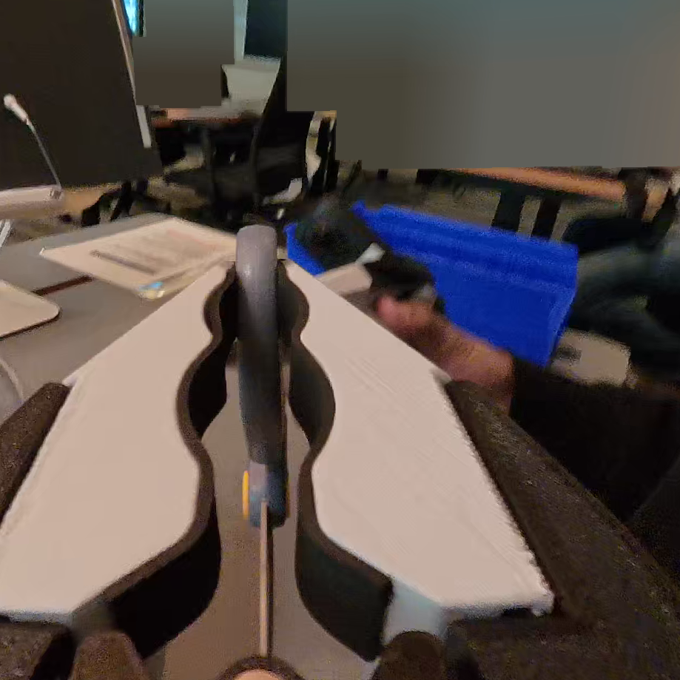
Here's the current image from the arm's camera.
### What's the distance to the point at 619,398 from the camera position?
about 40.8 cm

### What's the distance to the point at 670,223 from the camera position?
about 183.2 cm

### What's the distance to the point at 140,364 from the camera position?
about 9.5 cm

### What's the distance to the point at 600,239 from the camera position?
about 194.4 cm

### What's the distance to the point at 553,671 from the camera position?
about 6.2 cm

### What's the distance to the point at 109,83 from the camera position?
about 57.5 cm

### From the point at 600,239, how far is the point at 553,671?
about 205.8 cm

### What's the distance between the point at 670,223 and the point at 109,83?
about 171.1 cm

